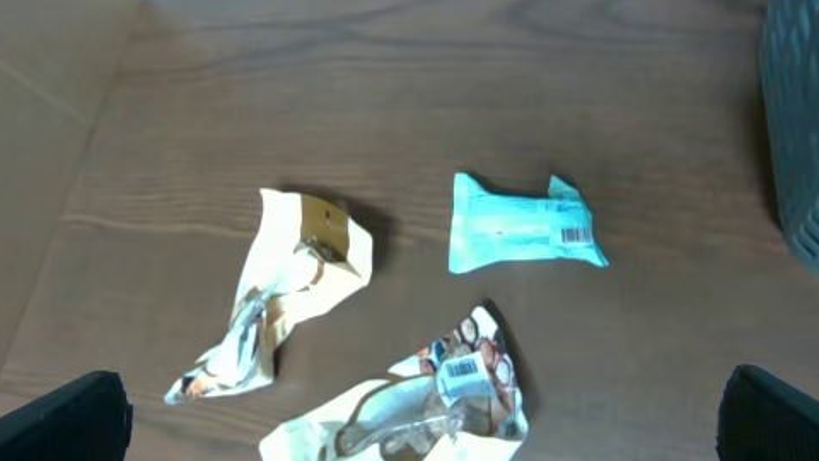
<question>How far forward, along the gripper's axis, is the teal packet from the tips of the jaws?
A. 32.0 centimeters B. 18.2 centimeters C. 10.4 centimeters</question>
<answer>A. 32.0 centimeters</answer>
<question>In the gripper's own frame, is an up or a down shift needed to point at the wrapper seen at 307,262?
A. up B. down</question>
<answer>B. down</answer>
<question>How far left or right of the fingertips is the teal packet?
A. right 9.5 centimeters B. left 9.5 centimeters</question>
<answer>A. right 9.5 centimeters</answer>
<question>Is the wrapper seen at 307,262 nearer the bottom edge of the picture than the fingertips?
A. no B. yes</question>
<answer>A. no</answer>
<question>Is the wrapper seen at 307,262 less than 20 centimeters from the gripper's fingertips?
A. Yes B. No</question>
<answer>B. No</answer>
